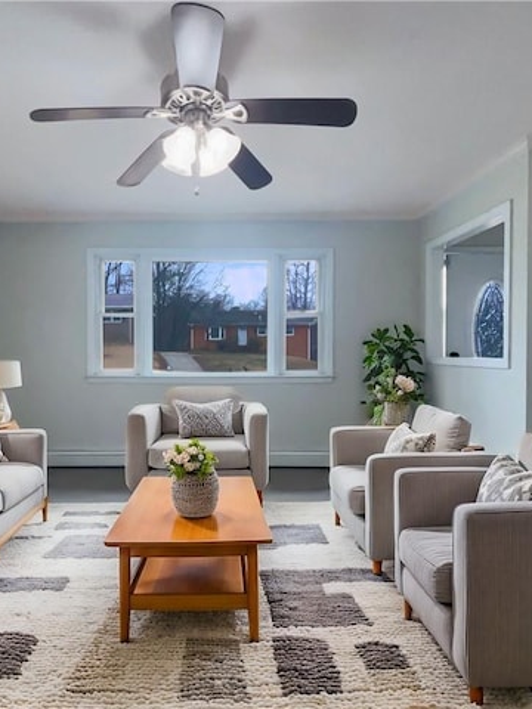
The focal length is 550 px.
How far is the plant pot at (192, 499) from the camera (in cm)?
261.1
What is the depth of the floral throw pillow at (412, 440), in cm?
306.1
